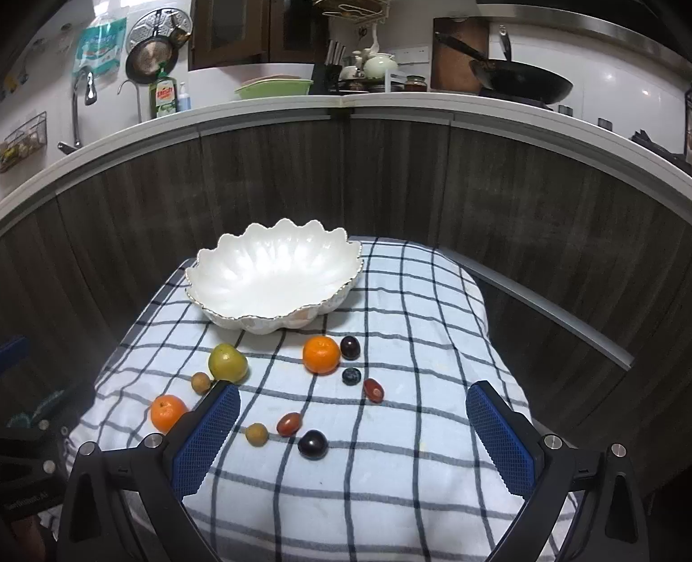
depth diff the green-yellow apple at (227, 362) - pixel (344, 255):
-0.190 m.
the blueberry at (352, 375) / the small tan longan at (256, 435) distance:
0.124 m.
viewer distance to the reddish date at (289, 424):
0.240 m.
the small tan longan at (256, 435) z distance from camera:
0.225 m.
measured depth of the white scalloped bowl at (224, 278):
0.456 m.
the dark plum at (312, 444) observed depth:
0.218 m.
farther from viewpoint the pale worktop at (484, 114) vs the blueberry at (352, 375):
The pale worktop.
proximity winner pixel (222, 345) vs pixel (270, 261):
Pixel (222, 345).
